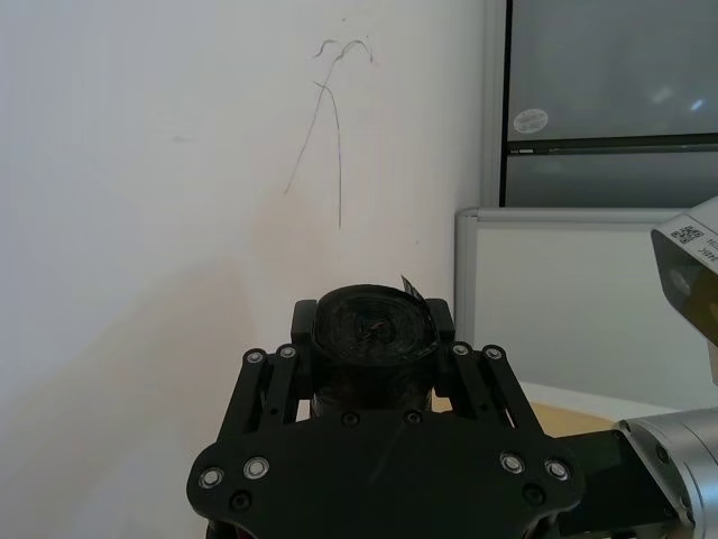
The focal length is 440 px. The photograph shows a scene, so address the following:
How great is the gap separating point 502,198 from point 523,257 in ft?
1.318

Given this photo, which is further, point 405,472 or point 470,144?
point 470,144

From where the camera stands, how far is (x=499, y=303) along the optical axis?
74.3 cm

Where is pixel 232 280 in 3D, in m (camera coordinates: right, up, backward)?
(-0.069, -0.005, -0.243)

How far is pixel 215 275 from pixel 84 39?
0.116m

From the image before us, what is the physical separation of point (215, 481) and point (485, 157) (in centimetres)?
98.0

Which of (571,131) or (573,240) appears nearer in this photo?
(573,240)

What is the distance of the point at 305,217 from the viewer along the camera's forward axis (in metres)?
0.302

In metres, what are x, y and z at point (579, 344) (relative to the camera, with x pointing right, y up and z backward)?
(0.360, -0.119, -0.713)

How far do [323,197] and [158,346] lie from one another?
16.3 cm

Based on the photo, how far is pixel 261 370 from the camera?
0.502ft

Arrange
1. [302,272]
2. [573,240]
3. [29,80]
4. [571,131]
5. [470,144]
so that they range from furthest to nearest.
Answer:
[571,131] > [470,144] > [573,240] > [302,272] > [29,80]

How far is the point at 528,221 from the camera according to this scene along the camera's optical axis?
2.255 ft

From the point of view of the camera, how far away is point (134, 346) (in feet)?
0.623

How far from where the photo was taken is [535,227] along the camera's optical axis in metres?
0.691

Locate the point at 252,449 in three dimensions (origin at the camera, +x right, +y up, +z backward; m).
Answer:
(-0.026, -0.045, -0.110)

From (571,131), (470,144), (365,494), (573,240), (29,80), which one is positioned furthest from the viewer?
(571,131)

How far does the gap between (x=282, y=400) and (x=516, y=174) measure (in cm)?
102.8

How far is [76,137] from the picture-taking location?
0.153 meters

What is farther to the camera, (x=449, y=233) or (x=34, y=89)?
(x=449, y=233)

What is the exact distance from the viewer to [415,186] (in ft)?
1.747

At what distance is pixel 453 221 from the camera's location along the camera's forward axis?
74.8 cm

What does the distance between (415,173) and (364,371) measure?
0.409 metres
